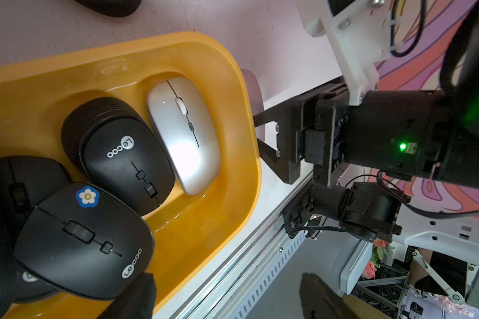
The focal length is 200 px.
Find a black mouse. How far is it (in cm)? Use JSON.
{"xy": [84, 245], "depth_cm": 12.8}
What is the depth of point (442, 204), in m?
0.53
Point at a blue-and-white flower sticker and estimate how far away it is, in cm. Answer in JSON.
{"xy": [88, 196], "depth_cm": 13.2}
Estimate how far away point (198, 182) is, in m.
0.21
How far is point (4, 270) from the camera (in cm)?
10.3
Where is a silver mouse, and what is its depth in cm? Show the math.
Location: (177, 109)
Endpoints: (164, 81), (210, 183)
Size in pixels = √((210 − 164)² + (183 − 81)²) = 112 px
True size ≈ 10.5 cm
Depth = focal length × true size / size in pixels = 200 × 10.5 / 112 = 18.8 cm
